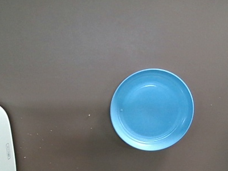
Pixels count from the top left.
From this photo, how wide is the blue plate near 153,109? In m, please.
0.198
